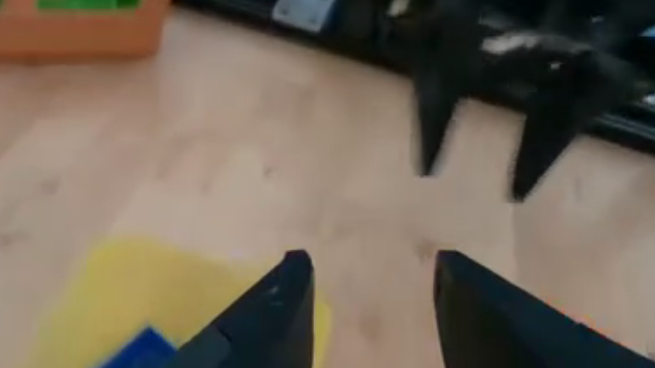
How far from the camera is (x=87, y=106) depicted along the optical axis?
17.13 inches

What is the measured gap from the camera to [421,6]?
240mm

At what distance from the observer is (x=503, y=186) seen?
0.483m

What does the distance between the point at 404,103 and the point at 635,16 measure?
32.5 cm

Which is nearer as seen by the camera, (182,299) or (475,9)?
(475,9)

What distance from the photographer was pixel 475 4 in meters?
0.233

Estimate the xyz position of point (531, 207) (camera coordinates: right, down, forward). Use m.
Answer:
(0.170, 0.020, 0.471)

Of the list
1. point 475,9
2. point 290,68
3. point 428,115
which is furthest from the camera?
point 290,68

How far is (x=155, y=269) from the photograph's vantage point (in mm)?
289

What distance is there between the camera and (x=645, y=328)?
40.6 centimetres

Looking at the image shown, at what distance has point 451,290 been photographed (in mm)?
93

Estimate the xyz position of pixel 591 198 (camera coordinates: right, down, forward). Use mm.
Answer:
(234, 13, 498)

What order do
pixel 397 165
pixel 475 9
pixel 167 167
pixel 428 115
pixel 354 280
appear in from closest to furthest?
pixel 475 9, pixel 428 115, pixel 354 280, pixel 167 167, pixel 397 165

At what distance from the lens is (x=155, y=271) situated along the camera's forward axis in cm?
29.0

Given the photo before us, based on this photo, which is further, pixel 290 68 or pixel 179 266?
pixel 290 68

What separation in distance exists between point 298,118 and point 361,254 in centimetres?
14.6

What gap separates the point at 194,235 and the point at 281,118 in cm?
14.6

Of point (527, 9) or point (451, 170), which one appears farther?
point (451, 170)

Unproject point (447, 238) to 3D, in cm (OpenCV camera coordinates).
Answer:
(9.1, 4.1, 42.5)

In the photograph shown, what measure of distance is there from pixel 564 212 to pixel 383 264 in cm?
18.4

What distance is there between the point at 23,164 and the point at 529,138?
327 millimetres

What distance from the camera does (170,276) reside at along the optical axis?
0.291m

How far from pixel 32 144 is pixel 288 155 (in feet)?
0.615
